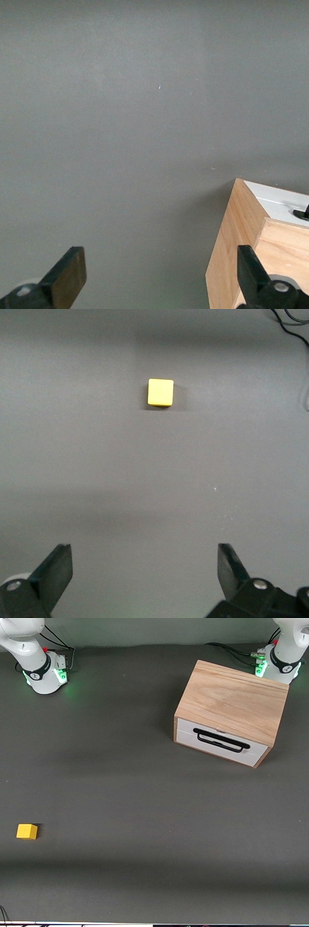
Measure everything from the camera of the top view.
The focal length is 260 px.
the box at [228, 252] left-right relation to gripper	right
